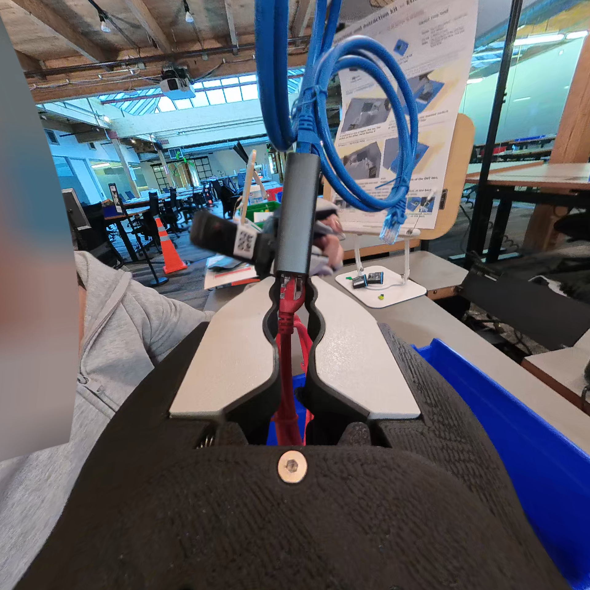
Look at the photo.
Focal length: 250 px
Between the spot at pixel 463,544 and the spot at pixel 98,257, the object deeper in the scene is the spot at pixel 98,257.
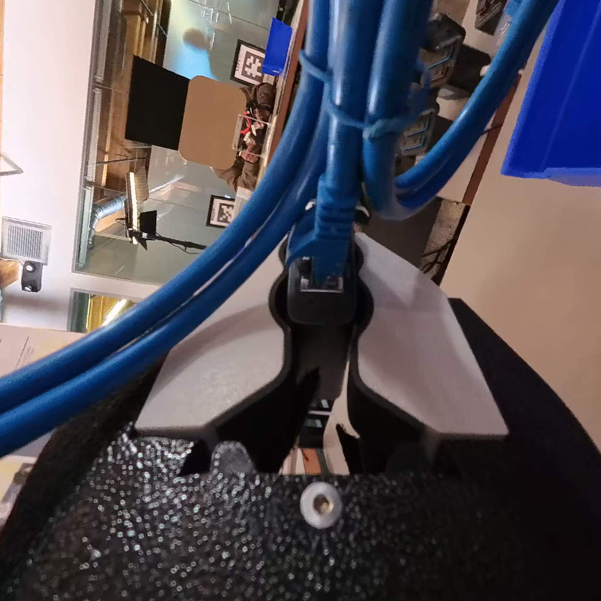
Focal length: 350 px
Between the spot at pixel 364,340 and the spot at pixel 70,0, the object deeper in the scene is the spot at pixel 70,0.
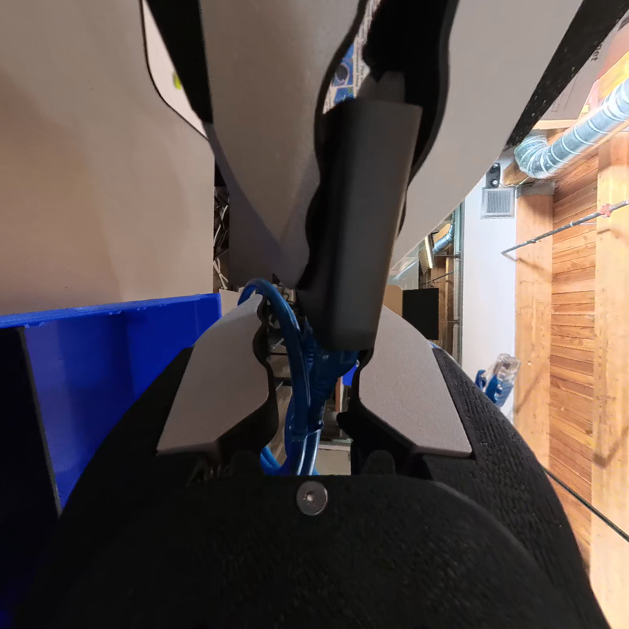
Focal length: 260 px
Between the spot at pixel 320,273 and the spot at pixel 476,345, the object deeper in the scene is the spot at pixel 476,345.
